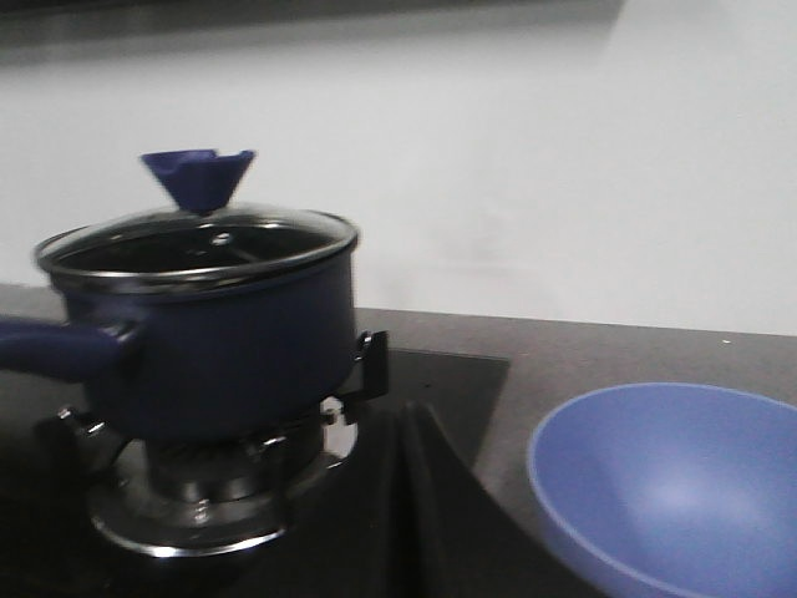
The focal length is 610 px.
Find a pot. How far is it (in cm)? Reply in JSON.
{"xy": [208, 329], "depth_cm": 28.9}
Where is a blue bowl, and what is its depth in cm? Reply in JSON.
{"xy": [665, 482], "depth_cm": 32.6}
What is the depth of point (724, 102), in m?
0.503
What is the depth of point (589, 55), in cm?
52.1
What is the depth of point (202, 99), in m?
0.639
